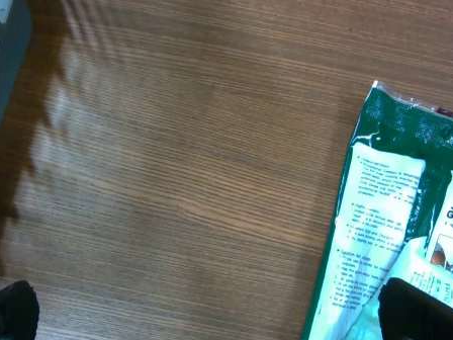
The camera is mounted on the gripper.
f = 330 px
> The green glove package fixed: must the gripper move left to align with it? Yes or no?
No.
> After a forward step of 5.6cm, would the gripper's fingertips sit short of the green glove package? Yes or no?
Yes.
